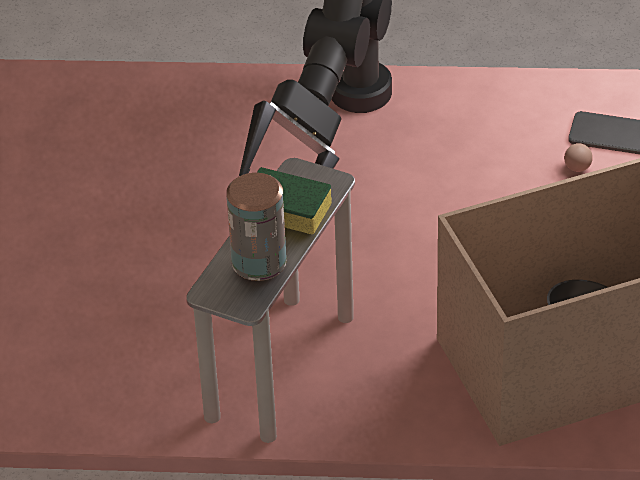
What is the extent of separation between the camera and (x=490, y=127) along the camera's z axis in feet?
10.499

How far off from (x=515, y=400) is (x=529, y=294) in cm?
22.6

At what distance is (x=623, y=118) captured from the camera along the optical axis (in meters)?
3.193

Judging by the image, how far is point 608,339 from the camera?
2.701m

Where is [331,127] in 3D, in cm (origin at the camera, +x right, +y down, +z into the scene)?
(1.6, -15.2, 300.0)

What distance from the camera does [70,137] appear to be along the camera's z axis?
3.211m

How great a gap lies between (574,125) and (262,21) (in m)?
1.559

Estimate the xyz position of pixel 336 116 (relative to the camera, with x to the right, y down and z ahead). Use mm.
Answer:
(22, -167, 3011)

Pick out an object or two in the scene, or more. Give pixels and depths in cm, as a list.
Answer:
- can (256,226): 258.9 cm

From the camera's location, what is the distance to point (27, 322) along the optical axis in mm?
2941

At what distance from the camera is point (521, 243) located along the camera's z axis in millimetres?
2827

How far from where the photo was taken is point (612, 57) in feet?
14.823

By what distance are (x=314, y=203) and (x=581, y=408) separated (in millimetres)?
425

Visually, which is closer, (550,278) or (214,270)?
(214,270)

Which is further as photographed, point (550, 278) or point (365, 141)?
point (365, 141)

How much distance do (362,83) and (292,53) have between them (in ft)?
4.460

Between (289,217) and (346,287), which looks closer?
(289,217)

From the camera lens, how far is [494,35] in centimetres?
458.1
